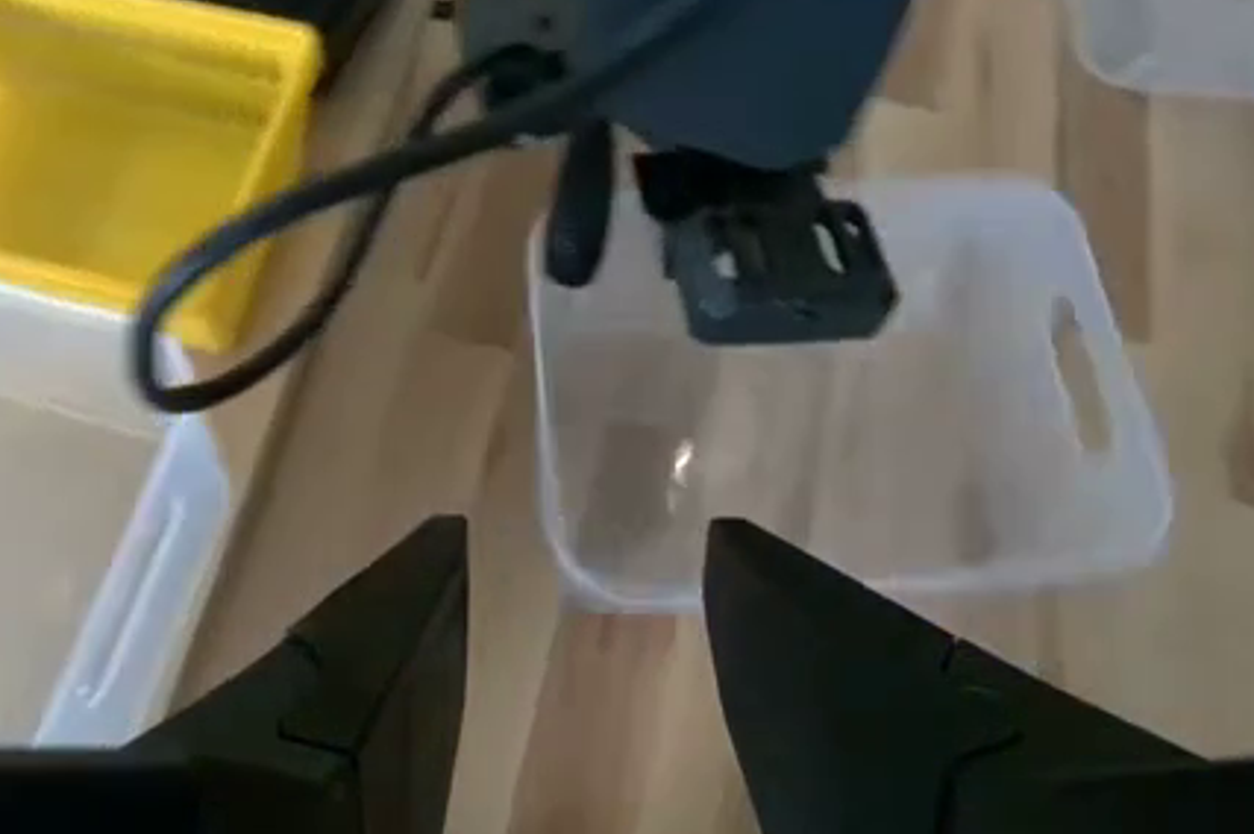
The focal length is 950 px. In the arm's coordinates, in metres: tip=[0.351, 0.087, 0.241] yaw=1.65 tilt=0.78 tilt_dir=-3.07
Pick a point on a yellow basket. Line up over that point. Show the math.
Yellow basket: pixel (57, 115)
Where the gripper would land: (550, 751)
Offset right in the image ≈ -0.202 m
Offset up in the image ≈ 0.245 m
Image right, in the arm's axes = (cos(yaw), sin(yaw)) = (cos(1.65), sin(1.65)) = (-0.079, 0.997)
Image up, in the arm's axes = (-sin(yaw), cos(yaw)) = (-0.997, -0.079)
Move = offset right × image right + offset up × image up = -0.202 × (-0.079, 0.997) + 0.245 × (-0.997, -0.079) = (-0.228, -0.221) m
Target = tip + move = (0.351, 0.087) + (-0.228, -0.221) = (0.123, -0.134) m
Distance to move = √((-0.228)² + (-0.221)²) = 0.318 m
Lined up to begin with (within 0.02 m)? 0.318 ≥ 0.02, so no
